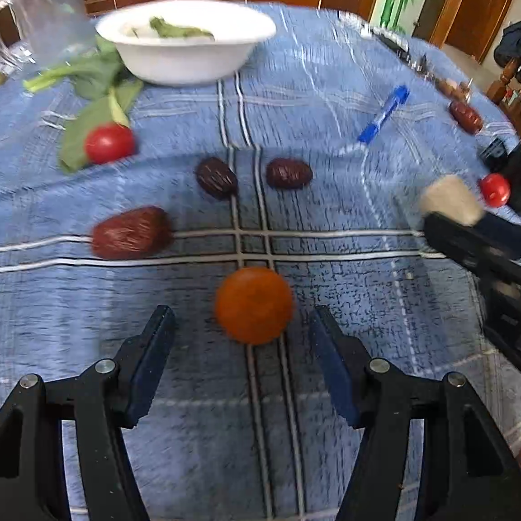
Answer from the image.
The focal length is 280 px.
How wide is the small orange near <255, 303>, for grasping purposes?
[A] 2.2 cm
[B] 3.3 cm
[B]
